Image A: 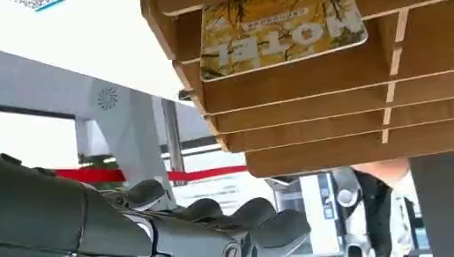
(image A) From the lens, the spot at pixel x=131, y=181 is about 145.3 cm away.
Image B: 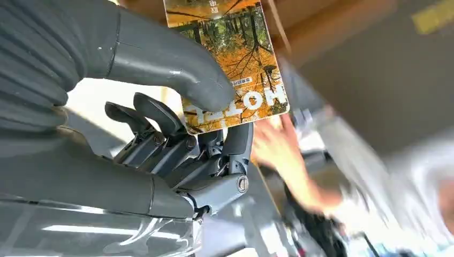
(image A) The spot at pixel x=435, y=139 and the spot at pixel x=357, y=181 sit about 172.5 cm from each other.
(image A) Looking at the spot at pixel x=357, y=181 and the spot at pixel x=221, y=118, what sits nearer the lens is the spot at pixel x=221, y=118.
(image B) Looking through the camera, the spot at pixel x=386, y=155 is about 19.1 cm away.
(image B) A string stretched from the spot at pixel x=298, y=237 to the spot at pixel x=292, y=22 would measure 174.3 cm.
